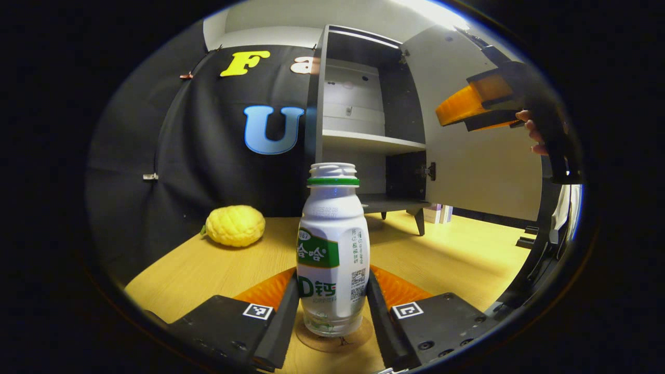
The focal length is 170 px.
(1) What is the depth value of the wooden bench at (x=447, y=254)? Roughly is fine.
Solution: 34 cm
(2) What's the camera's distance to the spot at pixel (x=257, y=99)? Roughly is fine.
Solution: 70 cm
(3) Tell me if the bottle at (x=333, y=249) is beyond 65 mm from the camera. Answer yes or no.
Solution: Yes
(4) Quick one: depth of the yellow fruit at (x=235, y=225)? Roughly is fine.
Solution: 38 cm
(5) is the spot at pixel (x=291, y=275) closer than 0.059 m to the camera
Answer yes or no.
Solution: No
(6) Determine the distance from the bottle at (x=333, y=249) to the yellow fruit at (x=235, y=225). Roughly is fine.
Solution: 38 cm
